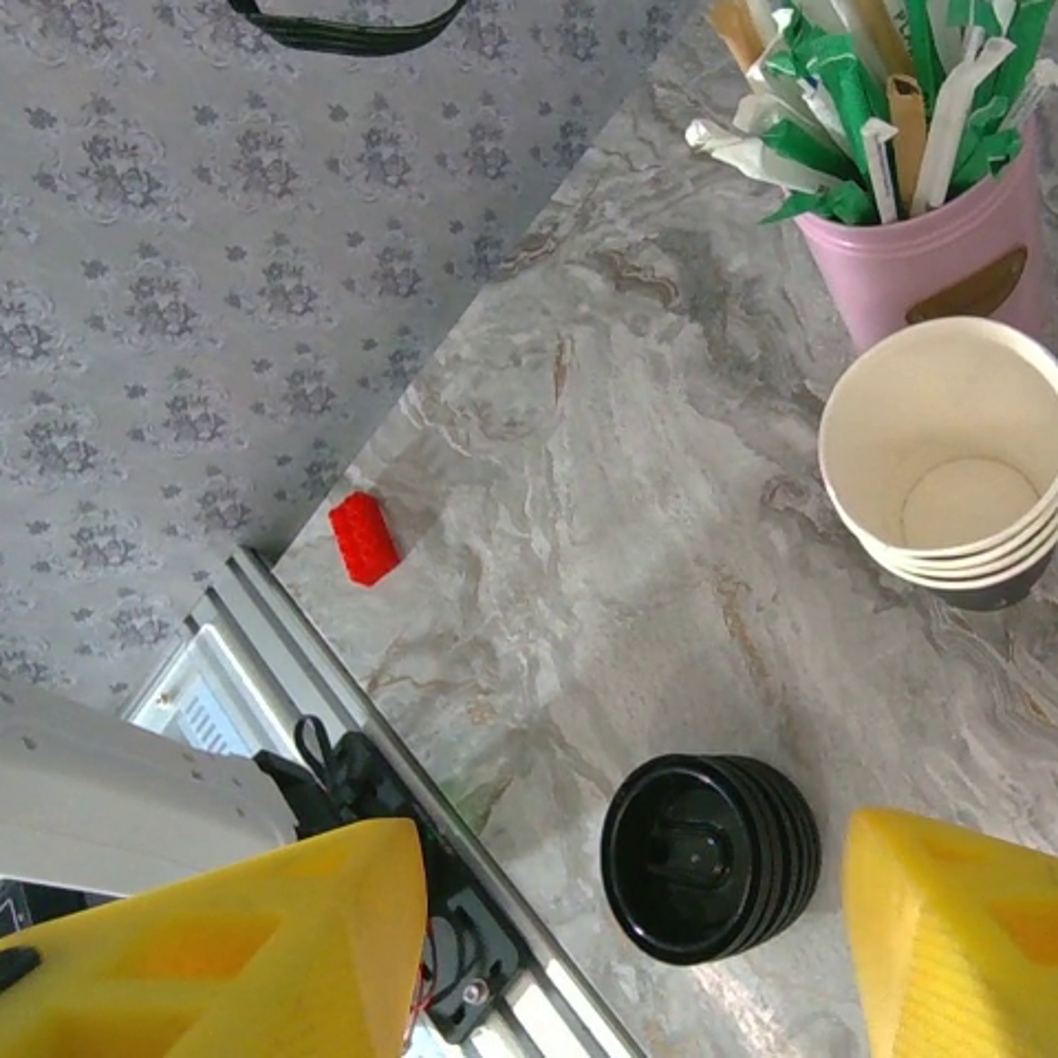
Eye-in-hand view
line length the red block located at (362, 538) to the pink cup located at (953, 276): 17 inches
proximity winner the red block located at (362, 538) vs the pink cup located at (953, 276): The pink cup
